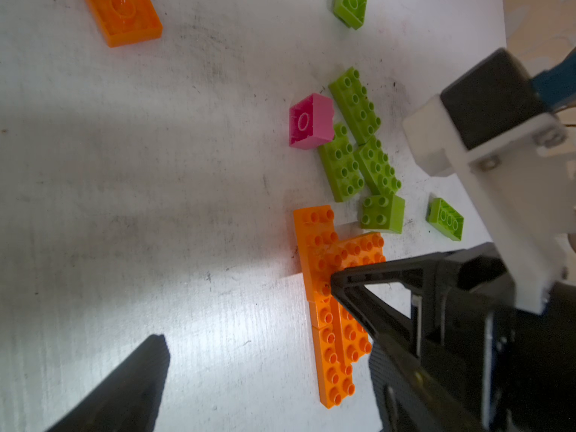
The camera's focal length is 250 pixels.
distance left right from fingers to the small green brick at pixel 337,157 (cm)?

right 6.1

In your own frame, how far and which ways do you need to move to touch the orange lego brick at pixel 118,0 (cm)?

left 8.5, then up 12.0, then forward 11.3

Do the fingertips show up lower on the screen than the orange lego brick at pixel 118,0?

yes

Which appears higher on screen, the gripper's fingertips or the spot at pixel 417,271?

the spot at pixel 417,271

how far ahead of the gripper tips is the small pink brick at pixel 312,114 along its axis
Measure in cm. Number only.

13.2

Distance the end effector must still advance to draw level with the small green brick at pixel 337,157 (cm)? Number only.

15.6

